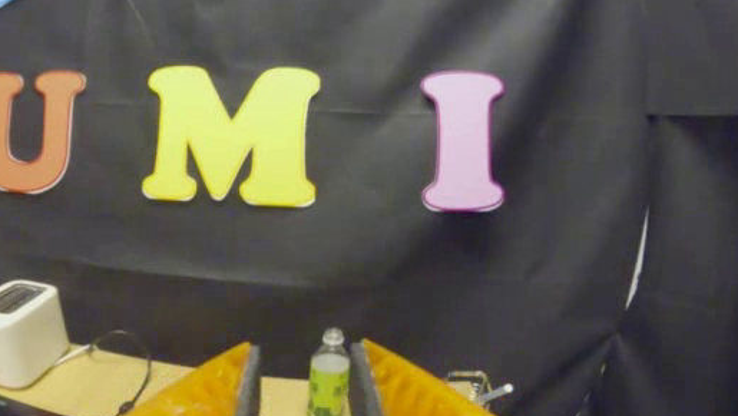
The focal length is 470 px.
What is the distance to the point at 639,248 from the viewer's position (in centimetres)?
95.4

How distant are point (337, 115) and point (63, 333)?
76.0 centimetres

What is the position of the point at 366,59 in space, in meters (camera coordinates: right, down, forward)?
(0.000, -0.329, 0.865)

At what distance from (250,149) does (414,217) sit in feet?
1.195

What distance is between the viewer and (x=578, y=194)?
3.074ft

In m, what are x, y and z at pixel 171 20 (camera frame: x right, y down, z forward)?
(-0.403, -0.441, 0.820)

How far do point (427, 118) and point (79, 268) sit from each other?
0.818 metres

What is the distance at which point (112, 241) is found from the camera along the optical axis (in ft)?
2.817

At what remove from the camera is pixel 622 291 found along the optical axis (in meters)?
0.985

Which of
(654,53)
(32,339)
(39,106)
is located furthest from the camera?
(654,53)

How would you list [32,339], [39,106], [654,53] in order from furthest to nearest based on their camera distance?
[654,53]
[39,106]
[32,339]

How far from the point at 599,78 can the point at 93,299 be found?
4.052ft

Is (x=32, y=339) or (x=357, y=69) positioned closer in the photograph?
(x=32, y=339)

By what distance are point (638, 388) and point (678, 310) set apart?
230mm

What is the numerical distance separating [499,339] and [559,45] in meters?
0.736

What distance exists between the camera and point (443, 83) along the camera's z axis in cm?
87.8

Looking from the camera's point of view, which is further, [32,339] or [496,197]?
[496,197]

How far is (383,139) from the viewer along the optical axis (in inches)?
35.34

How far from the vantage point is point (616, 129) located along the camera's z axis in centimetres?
91.0

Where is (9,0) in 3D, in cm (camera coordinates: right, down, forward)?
(-75.8, -49.7, 66.6)

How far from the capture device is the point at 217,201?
892 millimetres

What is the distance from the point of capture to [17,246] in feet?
2.627
